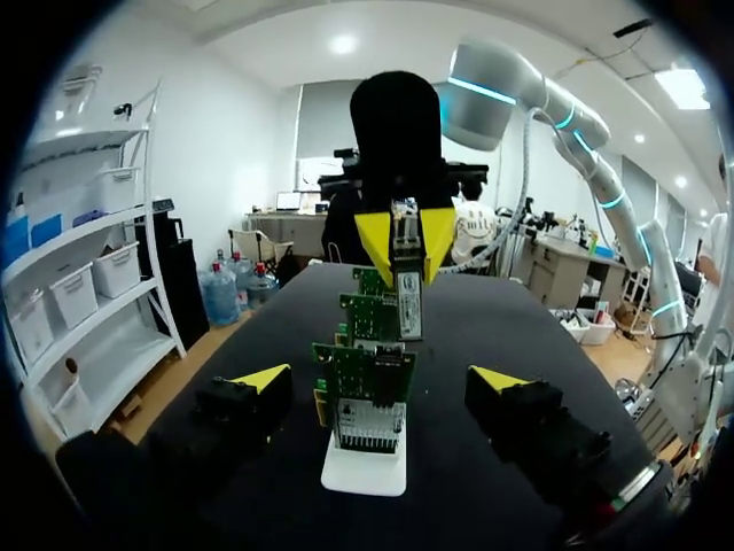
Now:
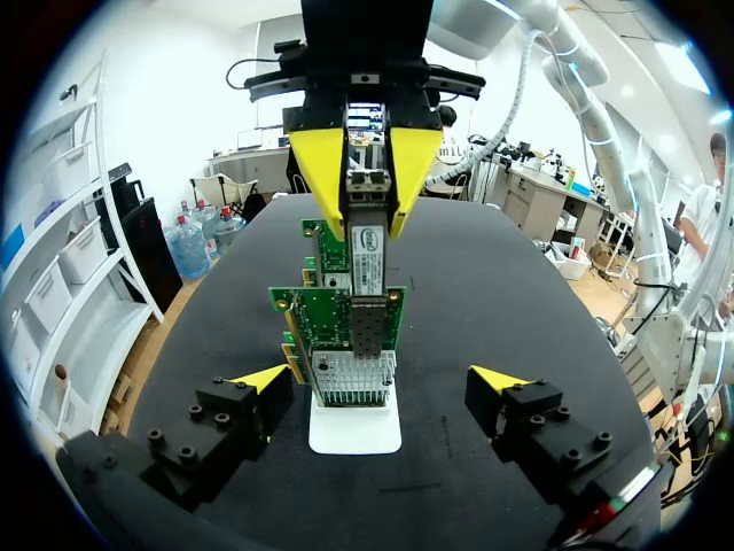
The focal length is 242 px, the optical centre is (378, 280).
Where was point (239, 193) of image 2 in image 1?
[274, 252]
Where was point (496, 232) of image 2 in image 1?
[515, 305]
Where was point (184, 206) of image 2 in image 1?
[219, 254]
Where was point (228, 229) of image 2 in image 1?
[261, 285]
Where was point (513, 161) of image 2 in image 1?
[538, 231]
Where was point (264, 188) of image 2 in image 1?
[299, 251]
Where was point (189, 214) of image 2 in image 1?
[224, 263]
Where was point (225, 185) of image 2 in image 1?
[262, 242]
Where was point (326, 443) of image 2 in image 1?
[337, 480]
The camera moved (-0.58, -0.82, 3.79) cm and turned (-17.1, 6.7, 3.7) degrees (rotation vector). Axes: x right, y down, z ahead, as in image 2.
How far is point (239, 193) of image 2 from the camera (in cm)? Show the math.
Same point in image 1: (274, 252)
Lens distortion: too large to triangulate
Depth ≈ 175.9 cm
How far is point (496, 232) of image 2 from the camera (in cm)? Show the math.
Same point in image 1: (515, 305)
Lens distortion: too large to triangulate
Depth ≈ 53.4 cm
